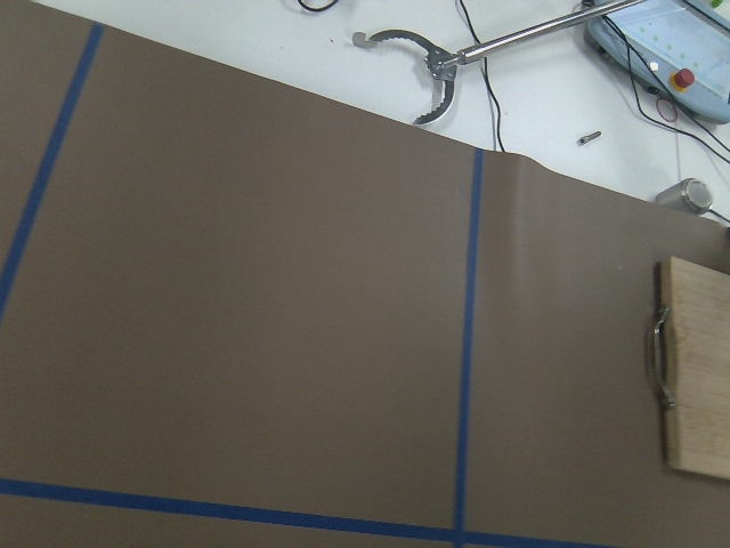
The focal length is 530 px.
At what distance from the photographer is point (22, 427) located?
0.392 meters

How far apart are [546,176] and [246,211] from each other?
1.132 ft

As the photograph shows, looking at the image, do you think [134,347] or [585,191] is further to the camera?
[585,191]

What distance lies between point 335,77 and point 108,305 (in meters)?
0.412

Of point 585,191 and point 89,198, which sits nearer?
point 89,198

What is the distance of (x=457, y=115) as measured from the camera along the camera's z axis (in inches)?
28.72

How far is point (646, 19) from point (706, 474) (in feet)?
2.363

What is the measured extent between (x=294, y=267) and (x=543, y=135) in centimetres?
47.0

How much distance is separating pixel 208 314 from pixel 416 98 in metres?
0.427

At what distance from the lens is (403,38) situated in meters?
0.717

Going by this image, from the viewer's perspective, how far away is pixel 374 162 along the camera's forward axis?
546mm

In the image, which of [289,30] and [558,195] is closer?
[558,195]

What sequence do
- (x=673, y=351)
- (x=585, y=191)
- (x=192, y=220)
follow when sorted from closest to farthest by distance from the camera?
(x=192, y=220)
(x=673, y=351)
(x=585, y=191)

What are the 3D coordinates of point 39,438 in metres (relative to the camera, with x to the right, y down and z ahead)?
(-0.243, 0.120, 0.393)

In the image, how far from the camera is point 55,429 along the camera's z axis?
398mm

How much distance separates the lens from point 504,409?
517 millimetres

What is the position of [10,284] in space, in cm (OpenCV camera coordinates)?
(-27.8, 0.6, 41.5)

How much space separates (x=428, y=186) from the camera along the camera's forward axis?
55.9cm

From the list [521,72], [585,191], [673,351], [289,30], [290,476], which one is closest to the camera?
[290,476]

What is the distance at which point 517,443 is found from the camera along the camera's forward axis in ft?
1.675

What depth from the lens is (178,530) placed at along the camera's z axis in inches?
15.93

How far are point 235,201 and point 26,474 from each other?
0.270 metres

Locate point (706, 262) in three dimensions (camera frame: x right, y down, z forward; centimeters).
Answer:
(42.1, -1.9, 65.4)
